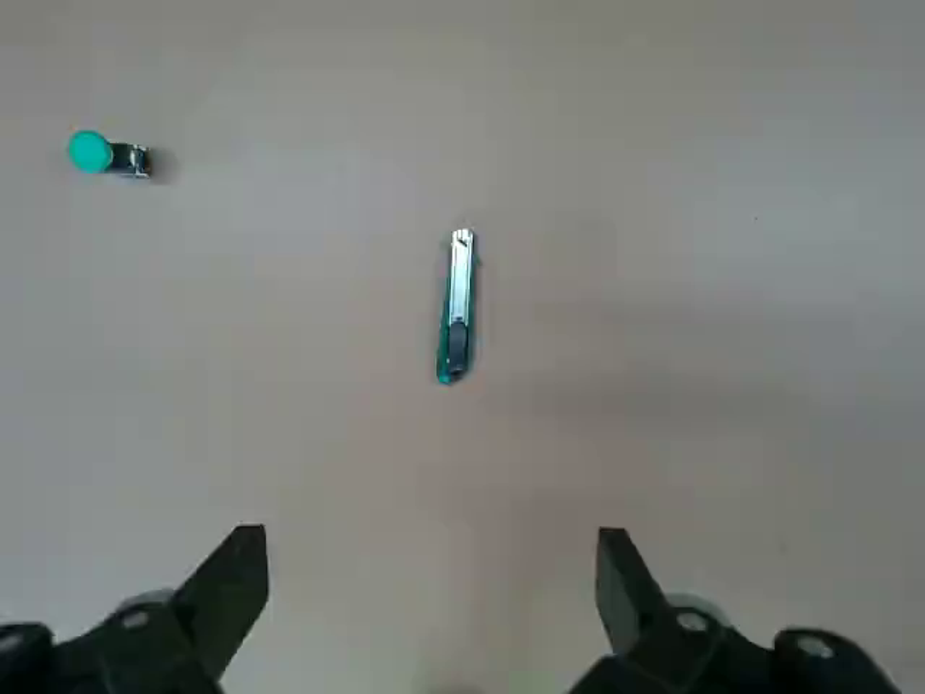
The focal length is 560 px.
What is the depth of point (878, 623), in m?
0.69
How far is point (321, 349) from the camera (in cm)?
63.9
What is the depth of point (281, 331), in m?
0.64
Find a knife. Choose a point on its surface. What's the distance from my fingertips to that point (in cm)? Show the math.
Where the fingertips would meet: at (435, 537), depth: about 15.6 cm
Knife: at (454, 305), depth: about 61.9 cm
Forward = object depth - fingertip depth = 61.9 - 15.6 = 46.3 cm
Right of the fingertips: about -0.3 cm
Down from the fingertips: about -10.5 cm
Straight-line distance = sqrt(forward^2 + right^2 + down^2) = sqrt(46.3^2 + (-0.3)^2 + (-10.5)^2) = 47.5 cm
